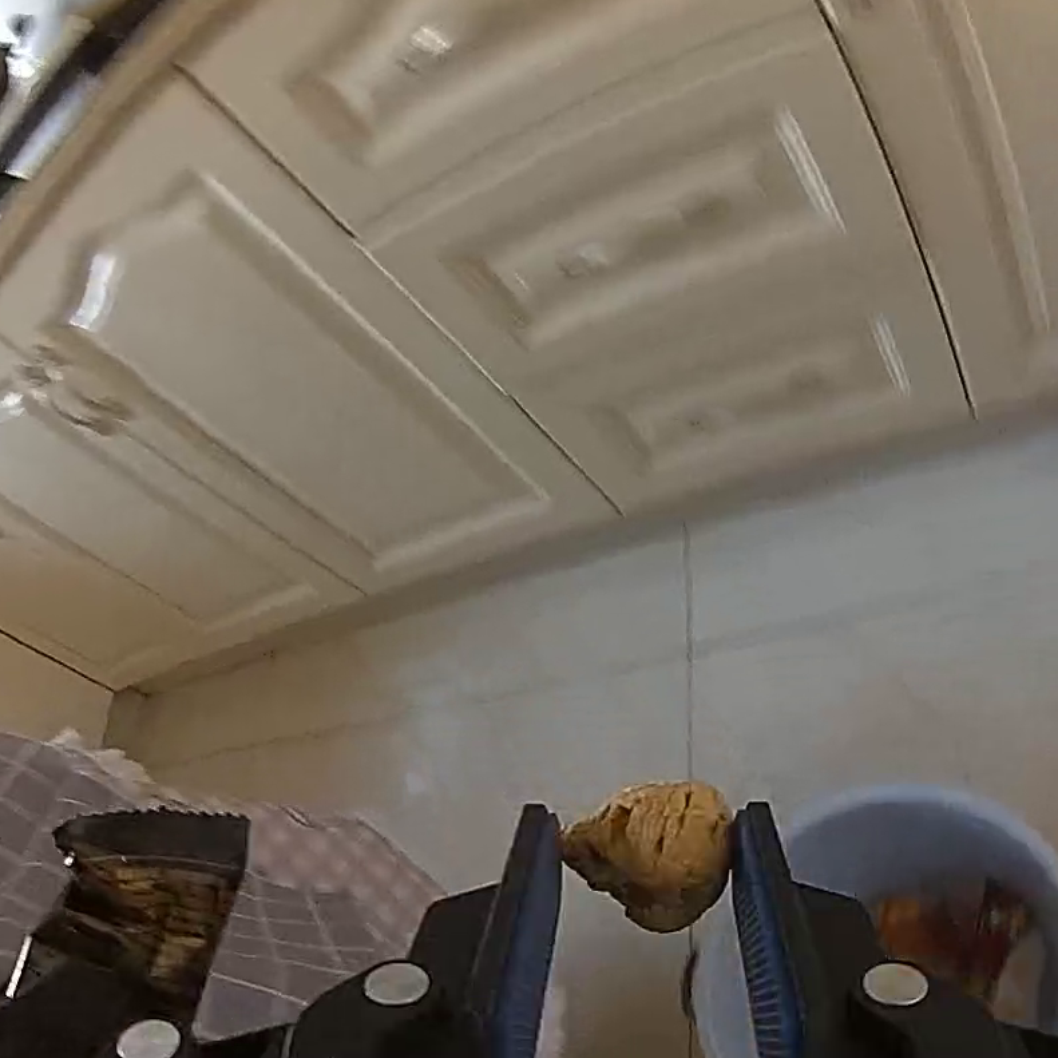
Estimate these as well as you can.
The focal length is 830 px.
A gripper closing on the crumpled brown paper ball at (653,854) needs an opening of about 0.9 inches.
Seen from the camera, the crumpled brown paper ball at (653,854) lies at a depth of 4.7 inches.
